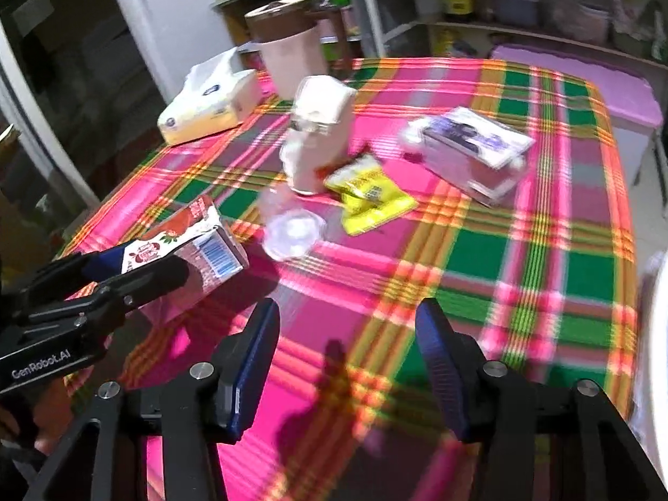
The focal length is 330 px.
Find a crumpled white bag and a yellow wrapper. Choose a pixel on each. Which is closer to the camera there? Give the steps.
Crumpled white bag: at (318, 127), depth ≈ 20.2 cm
Yellow wrapper: at (368, 191), depth ≈ 22.7 cm
Depths: 20.2 < 22.7
Answer: crumpled white bag
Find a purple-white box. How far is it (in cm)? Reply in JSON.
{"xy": [477, 151], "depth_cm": 20.2}
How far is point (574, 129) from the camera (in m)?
0.249
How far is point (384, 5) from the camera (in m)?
0.902
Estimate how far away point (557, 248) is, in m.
0.176
